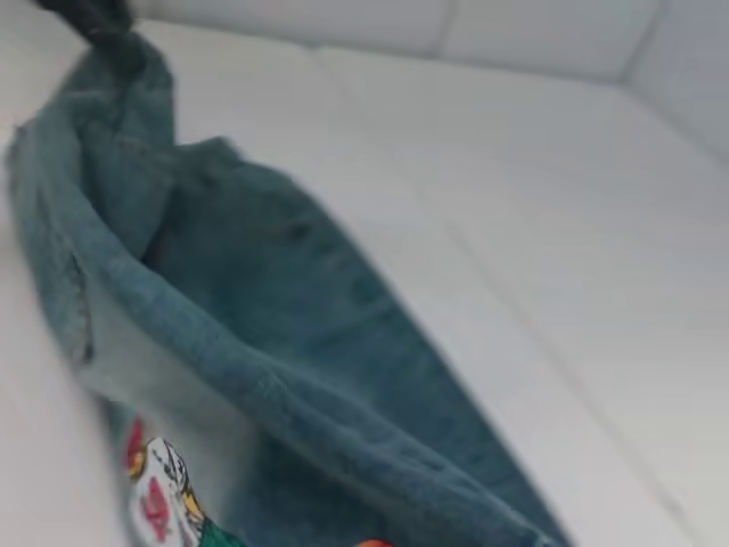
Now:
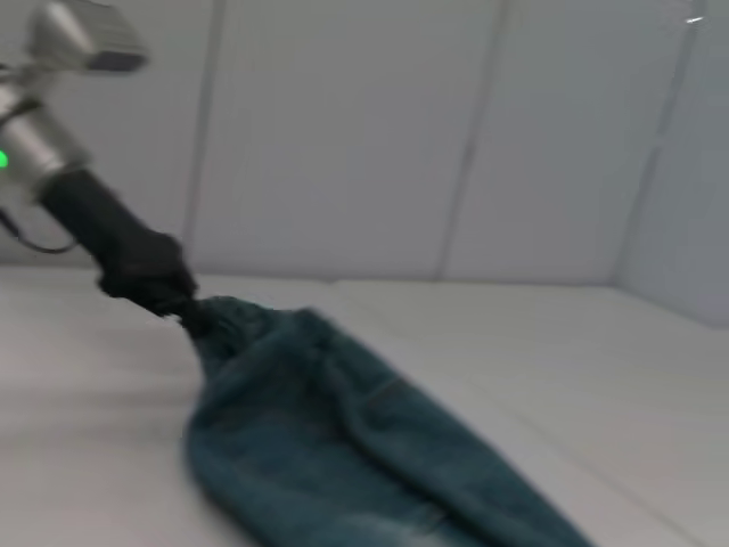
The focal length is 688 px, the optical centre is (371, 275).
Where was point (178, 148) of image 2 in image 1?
out of view
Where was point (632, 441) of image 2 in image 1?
[569, 263]
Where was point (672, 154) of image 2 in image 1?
out of view
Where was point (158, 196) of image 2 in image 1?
out of view
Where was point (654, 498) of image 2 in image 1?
[564, 323]
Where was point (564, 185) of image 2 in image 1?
out of view
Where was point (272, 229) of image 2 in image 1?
out of view
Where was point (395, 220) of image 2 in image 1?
out of view
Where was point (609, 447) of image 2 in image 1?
[544, 267]
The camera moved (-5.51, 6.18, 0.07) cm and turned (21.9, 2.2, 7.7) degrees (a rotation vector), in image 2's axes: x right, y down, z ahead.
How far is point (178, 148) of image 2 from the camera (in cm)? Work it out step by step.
Match in image 1: out of view, so can't triangulate
Depth by eye ≈ 77.5 cm
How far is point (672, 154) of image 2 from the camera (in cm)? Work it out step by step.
Match in image 1: out of view, so can't triangulate
Depth by eye ≈ 108.4 cm
